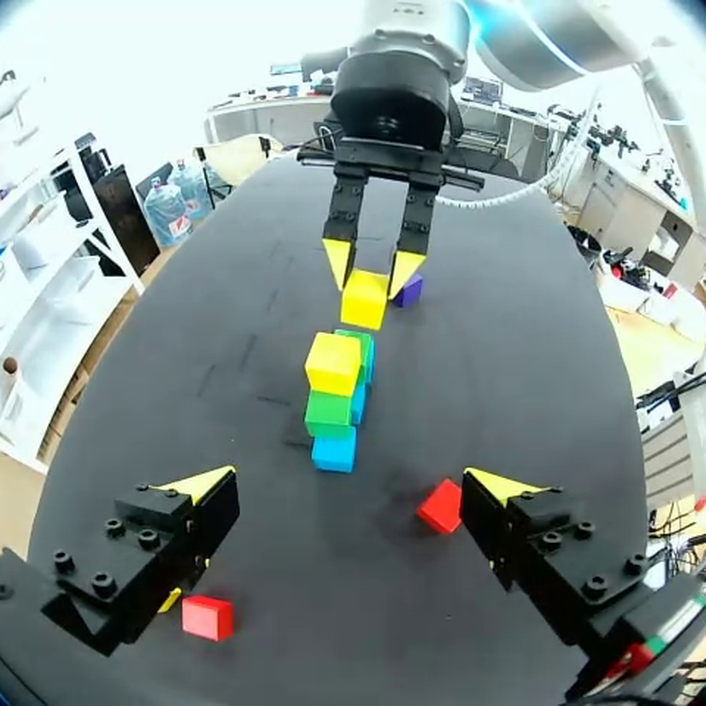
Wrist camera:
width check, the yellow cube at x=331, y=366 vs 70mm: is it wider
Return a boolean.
false

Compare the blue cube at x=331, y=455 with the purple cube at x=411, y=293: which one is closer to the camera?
the blue cube

